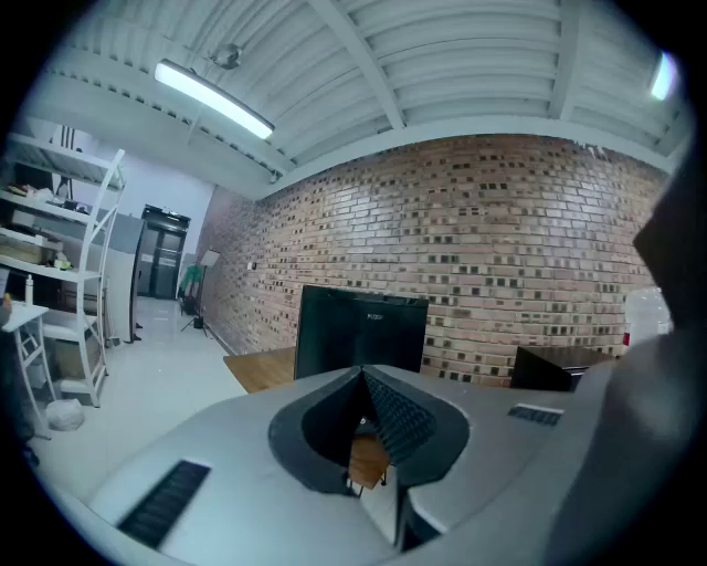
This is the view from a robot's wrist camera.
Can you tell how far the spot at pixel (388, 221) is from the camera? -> Approx. 114.8 centimeters.
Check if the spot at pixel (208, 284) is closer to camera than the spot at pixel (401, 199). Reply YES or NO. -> NO.
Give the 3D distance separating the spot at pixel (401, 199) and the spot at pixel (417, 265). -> Approx. 50.6 centimeters.
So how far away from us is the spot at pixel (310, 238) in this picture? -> Approx. 151.7 centimeters.
